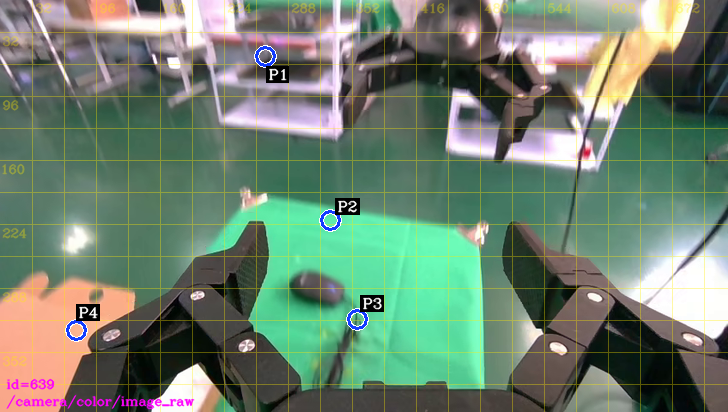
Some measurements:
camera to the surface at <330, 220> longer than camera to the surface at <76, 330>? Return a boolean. true
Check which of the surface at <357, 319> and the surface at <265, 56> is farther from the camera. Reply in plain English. The more distant is the surface at <265, 56>.
